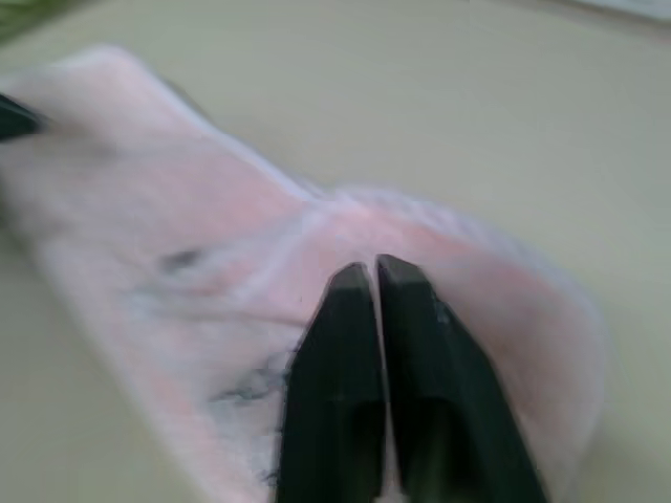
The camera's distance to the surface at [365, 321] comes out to 2.8 inches.
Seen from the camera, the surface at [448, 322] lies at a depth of 2.7 inches.
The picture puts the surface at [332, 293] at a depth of 3.1 inches.
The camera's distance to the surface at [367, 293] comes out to 3.1 inches.
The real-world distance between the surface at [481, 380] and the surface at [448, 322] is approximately 0.4 inches.
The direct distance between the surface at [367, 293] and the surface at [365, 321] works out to 0.3 inches.
